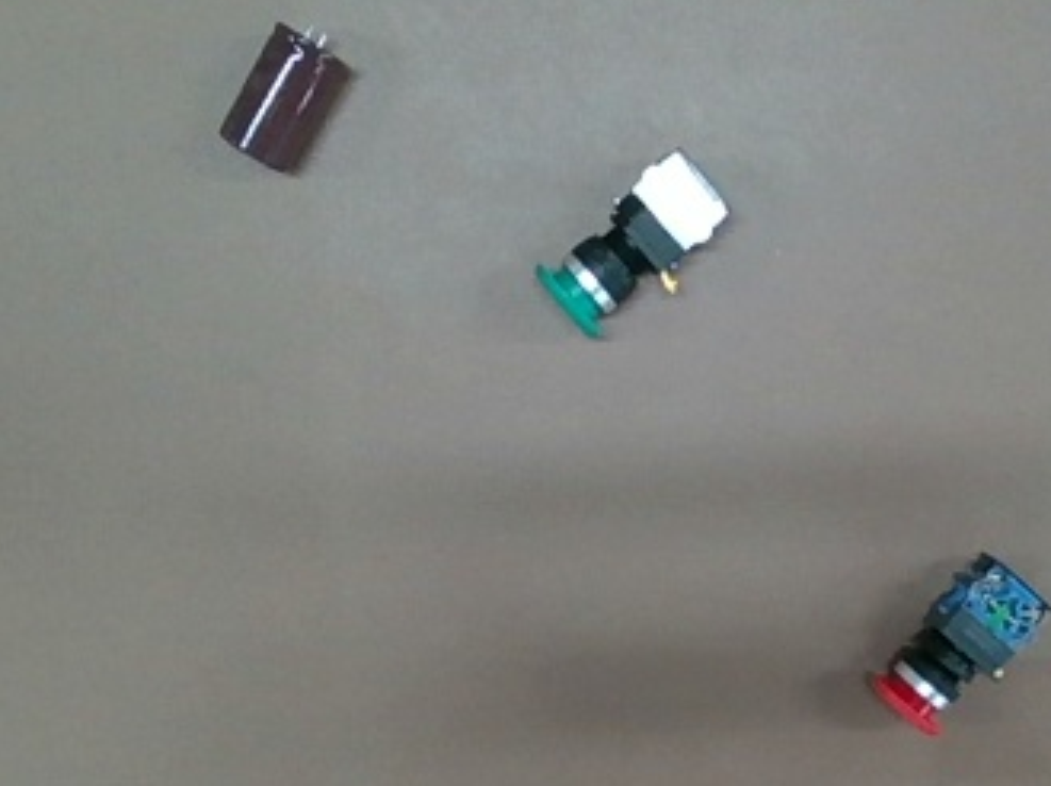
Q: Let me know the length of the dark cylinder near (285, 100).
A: 5.4 centimetres
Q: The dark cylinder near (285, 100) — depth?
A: 48.6 centimetres
